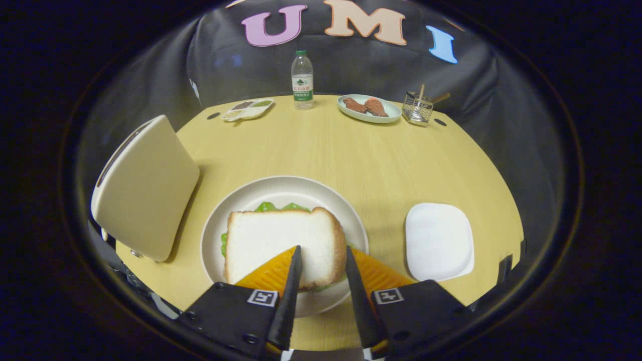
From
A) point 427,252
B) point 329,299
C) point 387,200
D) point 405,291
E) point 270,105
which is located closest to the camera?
point 405,291

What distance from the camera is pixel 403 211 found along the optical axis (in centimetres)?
24.0

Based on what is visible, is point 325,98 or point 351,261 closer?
point 351,261

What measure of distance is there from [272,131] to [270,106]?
224 mm

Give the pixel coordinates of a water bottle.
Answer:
[302, 79]

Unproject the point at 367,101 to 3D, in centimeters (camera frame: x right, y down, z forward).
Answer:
(15.0, -34.7, 49.3)

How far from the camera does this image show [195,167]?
0.795 ft

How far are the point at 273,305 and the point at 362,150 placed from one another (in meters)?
0.339

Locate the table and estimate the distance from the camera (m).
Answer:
(381,160), 0.318 m

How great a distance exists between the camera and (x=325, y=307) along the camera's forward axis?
0.132 m

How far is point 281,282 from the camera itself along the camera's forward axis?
0.086 m

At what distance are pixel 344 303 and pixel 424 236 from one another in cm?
15.9

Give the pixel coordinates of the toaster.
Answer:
(145, 188)

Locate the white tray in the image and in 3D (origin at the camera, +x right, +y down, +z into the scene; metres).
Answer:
[439,240], at (0.181, 0.098, 0.201)

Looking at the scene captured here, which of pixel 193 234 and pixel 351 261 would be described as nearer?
pixel 351 261

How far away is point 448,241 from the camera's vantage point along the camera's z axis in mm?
198

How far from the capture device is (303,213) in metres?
0.175

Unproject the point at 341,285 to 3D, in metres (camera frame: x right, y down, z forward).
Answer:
(0.019, 0.127, 0.153)

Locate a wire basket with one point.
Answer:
(417,108)

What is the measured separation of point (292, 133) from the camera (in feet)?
1.233

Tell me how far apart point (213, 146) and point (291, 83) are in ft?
1.796

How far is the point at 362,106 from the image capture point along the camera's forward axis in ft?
1.514

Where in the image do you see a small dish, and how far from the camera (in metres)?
(369, 108), 0.455 metres
